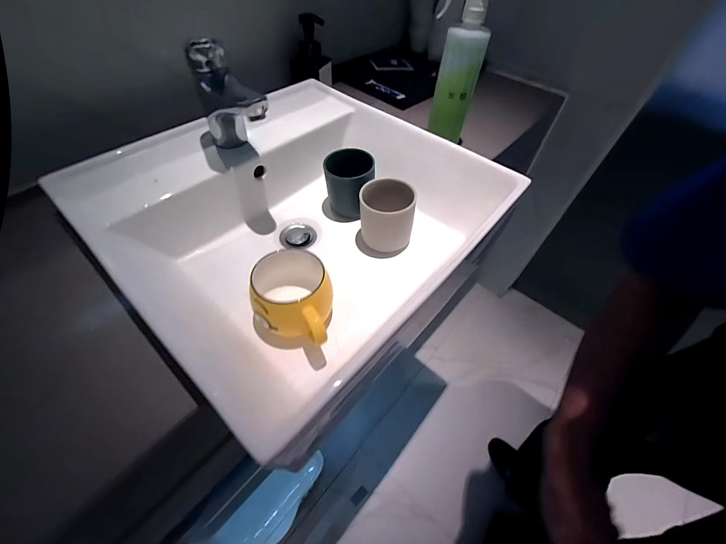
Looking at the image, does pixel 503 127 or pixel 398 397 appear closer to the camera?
pixel 503 127

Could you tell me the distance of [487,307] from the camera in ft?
4.411

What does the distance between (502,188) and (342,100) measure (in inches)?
13.77

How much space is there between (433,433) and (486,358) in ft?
1.183

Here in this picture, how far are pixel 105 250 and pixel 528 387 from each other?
129.9 cm

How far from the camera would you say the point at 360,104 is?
58.5 cm

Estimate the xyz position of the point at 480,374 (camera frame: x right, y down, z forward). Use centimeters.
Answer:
(44.5, 39.1, 119.0)

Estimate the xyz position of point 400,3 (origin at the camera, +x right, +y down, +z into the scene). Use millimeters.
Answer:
(104, -747, 869)

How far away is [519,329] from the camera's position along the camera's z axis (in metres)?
1.296

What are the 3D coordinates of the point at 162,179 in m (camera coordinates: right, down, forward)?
(-0.279, -0.129, 0.436)

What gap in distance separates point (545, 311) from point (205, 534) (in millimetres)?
1424

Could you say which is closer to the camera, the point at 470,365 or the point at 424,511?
the point at 424,511

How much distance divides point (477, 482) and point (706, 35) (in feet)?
4.426

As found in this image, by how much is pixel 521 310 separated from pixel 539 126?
2.491ft

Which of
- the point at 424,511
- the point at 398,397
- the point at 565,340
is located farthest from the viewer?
the point at 565,340

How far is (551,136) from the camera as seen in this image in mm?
894

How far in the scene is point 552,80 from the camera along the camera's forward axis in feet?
2.674

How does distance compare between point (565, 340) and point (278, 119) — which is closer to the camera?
point (278, 119)

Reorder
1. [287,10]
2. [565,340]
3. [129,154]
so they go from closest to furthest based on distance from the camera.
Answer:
[129,154], [287,10], [565,340]

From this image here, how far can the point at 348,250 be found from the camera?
20.53 inches

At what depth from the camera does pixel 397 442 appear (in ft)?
3.353

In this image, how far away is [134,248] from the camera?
402 millimetres

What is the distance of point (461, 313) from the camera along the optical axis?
130.4 centimetres
